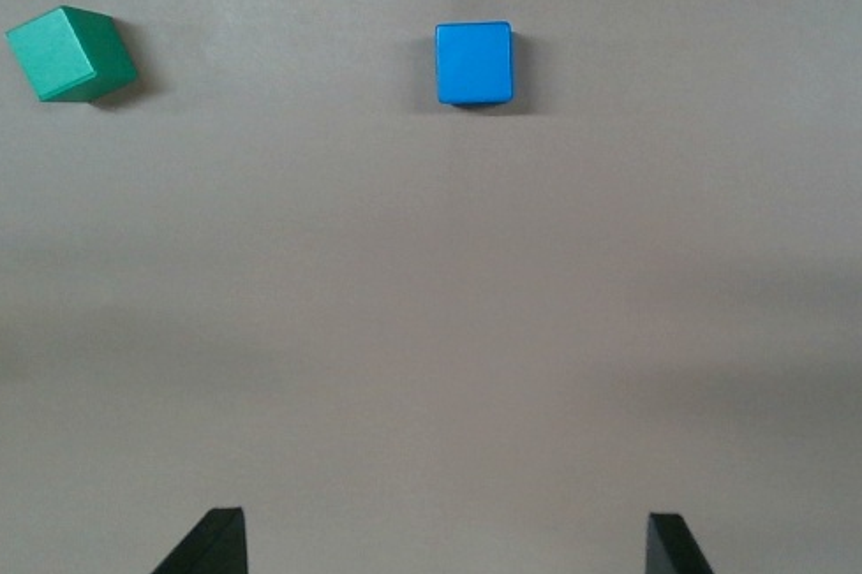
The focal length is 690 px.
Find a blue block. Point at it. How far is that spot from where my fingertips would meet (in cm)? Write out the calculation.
Where the fingertips would meet: at (455, 529), depth: about 16.4 cm
Blue block: at (473, 50), depth: about 43.7 cm
Ahead = object depth - fingertip depth = 43.7 - 16.4 = 27.3 cm
Right of the fingertips: about -0.6 cm
Down from the fingertips: about -20.8 cm
Straight-line distance = sqrt(ahead^2 + right^2 + down^2) = sqrt(27.3^2 + (-0.6)^2 + (-20.8)^2) = 34.3 cm
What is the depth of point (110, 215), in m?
0.535
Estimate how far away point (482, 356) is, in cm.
54.1
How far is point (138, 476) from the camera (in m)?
0.590
